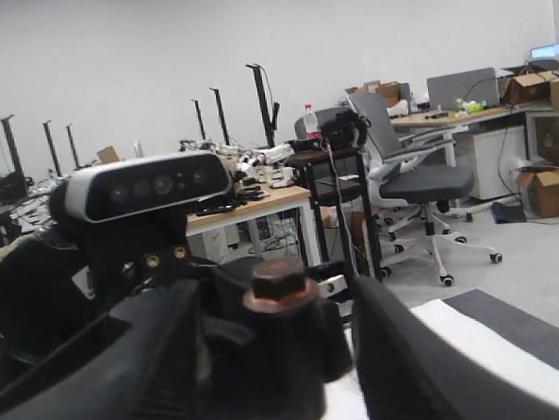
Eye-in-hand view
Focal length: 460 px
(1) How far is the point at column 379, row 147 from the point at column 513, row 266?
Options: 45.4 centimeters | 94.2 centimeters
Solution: 94.2 centimeters
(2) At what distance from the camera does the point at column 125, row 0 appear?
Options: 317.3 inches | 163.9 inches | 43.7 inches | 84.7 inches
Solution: 163.9 inches
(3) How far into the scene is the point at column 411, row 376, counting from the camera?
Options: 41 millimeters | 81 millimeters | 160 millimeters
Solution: 81 millimeters
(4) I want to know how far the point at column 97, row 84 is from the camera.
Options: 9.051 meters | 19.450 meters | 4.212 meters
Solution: 4.212 meters
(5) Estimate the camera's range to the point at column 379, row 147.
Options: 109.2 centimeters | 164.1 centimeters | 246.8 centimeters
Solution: 246.8 centimeters
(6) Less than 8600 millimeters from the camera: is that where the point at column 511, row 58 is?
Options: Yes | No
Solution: Yes
